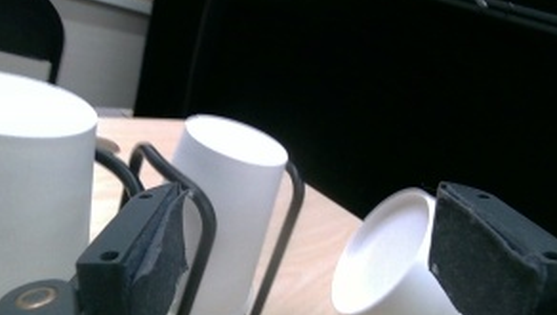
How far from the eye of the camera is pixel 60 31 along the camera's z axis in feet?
2.77

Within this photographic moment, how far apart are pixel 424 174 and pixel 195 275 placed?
1.03m

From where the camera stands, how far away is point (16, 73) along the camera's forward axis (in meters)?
1.40

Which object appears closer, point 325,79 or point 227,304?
point 227,304

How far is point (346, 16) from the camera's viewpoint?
49.32 inches

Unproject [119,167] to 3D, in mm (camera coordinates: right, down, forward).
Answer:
(-65, 4, 167)

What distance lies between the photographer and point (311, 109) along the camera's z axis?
132.2 cm

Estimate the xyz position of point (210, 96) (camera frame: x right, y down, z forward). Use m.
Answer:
(-0.259, -0.231, 1.583)

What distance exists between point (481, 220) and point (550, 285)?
0.02 metres

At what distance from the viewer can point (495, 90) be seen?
102.3 cm

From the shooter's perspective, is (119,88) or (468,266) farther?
(119,88)

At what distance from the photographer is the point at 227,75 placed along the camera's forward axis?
1.53 metres

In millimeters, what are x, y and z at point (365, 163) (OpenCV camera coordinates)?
(252, 18, 1213)

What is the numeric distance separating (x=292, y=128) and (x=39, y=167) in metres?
1.25

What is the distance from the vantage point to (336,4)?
127.3 cm

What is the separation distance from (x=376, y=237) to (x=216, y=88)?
4.752ft

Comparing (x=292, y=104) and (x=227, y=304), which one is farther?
(x=292, y=104)

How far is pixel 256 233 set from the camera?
0.21m

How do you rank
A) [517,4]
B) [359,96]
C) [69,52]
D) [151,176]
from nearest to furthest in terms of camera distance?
1. [151,176]
2. [517,4]
3. [359,96]
4. [69,52]

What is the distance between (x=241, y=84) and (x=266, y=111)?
0.492ft

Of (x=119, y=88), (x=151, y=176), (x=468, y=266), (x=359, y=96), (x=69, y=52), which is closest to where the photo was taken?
(x=468, y=266)

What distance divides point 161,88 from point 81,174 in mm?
1443

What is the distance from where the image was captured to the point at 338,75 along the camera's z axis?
1267 millimetres
